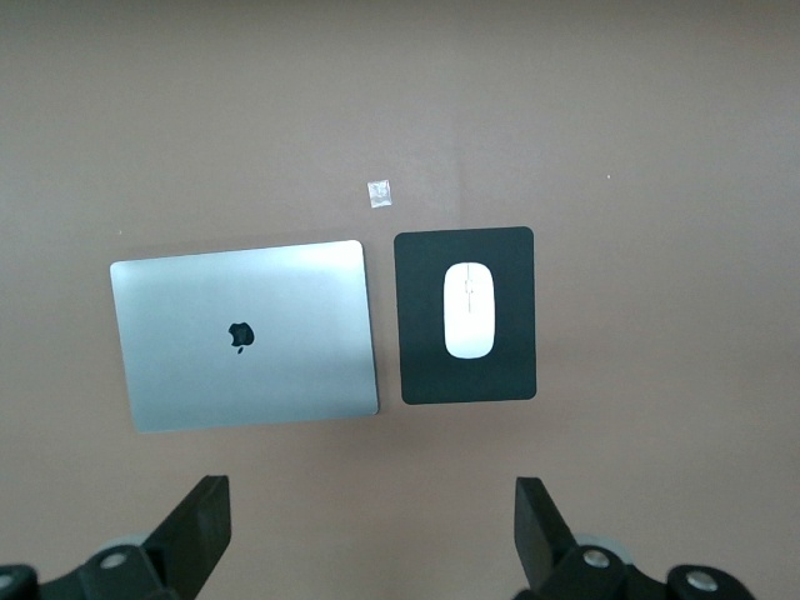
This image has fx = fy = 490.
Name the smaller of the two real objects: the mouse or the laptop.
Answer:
mouse
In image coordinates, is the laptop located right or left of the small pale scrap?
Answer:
left
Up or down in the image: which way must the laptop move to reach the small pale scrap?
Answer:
up
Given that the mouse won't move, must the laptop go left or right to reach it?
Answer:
right
